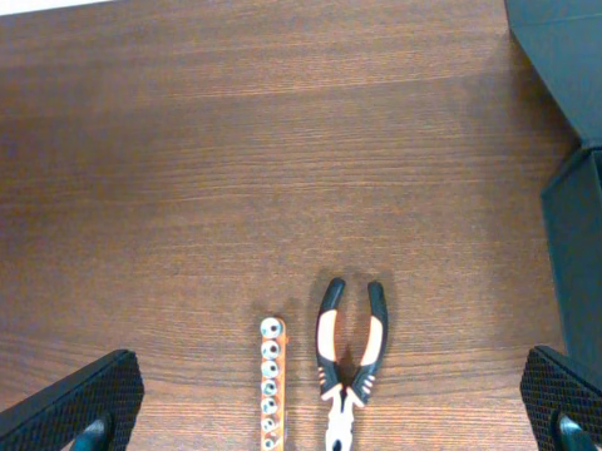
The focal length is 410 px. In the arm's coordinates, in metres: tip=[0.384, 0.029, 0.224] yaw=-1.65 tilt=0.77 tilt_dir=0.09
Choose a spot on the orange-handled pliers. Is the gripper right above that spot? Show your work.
Orange-handled pliers: at (351, 395)
Spot straight below the gripper: (378, 359)
Offset right in the picture ≈ -0.020 m
Offset up in the picture ≈ -0.025 m
Picture right, in the arm's axes = (cos(yaw), sin(yaw)) = (cos(-1.65), sin(-1.65)) = (-0.079, -0.997)
Picture up, in the arm's axes = (-sin(yaw), cos(yaw)) = (0.997, -0.079)
Move = offset right * picture right + offset up * picture up = -0.020 * (-0.079, -0.997) + (-0.025) * (0.997, -0.079) = (-0.023, 0.022) m
Target = tip + move = (0.384, 0.029) + (-0.023, 0.022) = (0.361, 0.051) m
Length of the move = sqrt((-0.023)^2 + 0.022^2) = 0.032 m
Lined up (within 0.02 m)? 0.032 >= 0.02, so no
